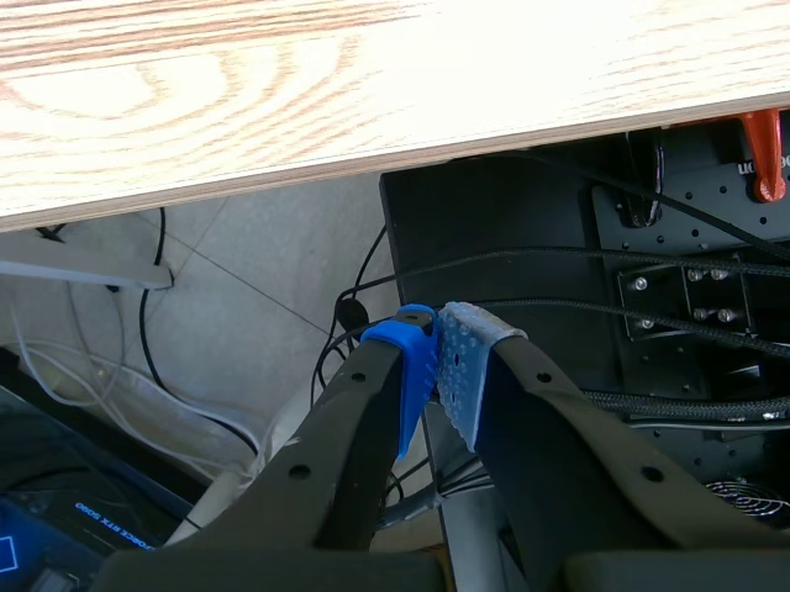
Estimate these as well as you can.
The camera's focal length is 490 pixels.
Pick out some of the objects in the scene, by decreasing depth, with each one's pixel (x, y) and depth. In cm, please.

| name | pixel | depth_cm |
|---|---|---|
| white cable | [105, 390] | 82.9 |
| white cable | [109, 407] | 82.1 |
| black cable | [51, 234] | 81.3 |
| white metal table leg | [20, 254] | 47.2 |
| black cable | [615, 402] | 34.7 |
| black cable | [736, 426] | 34.3 |

